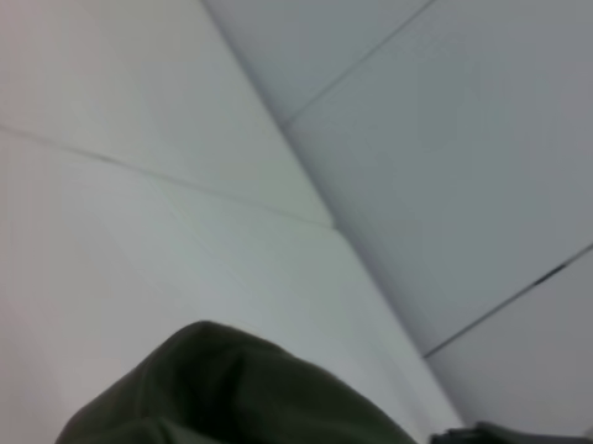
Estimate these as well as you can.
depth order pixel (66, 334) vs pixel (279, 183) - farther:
pixel (279, 183)
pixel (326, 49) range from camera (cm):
110.0
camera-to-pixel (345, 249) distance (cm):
97.7
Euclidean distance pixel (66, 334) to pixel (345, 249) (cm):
58.5
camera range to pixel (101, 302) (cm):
47.2
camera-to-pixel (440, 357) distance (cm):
99.1
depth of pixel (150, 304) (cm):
51.7
